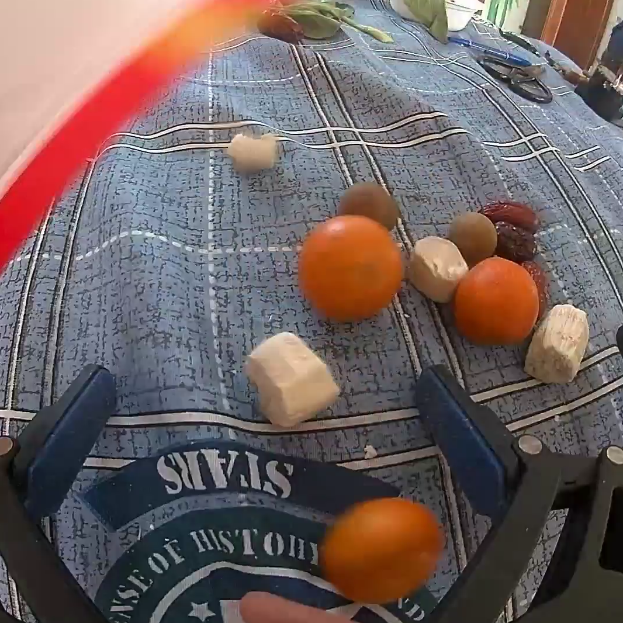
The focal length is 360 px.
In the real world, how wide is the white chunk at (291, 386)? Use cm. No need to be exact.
Roughly 2 cm

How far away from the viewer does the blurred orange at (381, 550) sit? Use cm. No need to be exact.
Roughly 6 cm

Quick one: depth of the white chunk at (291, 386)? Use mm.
Roughly 90 mm

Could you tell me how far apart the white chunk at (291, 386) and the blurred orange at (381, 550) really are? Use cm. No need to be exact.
Roughly 5 cm

